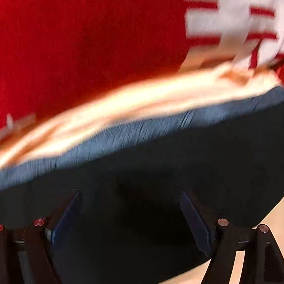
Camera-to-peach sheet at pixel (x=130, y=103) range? approximately 203 mm
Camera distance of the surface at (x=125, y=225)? approximately 146 mm
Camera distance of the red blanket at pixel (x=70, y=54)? approximately 141 mm
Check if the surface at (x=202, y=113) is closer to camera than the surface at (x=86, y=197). nope
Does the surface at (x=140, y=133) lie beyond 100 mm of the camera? yep
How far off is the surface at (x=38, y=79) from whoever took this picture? approximately 147 mm
